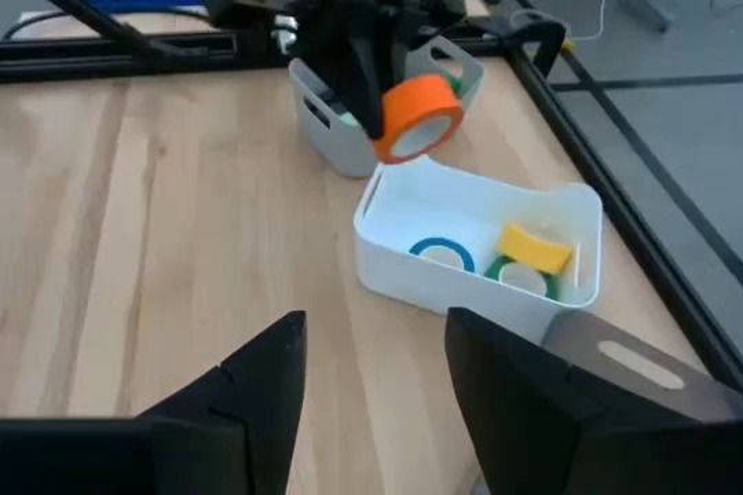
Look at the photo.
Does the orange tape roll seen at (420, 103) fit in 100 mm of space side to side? yes
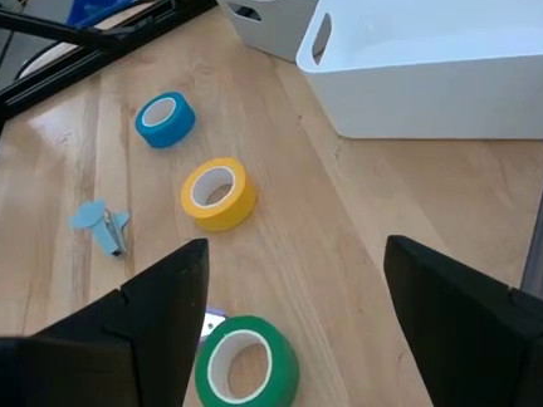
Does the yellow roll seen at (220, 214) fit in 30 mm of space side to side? no
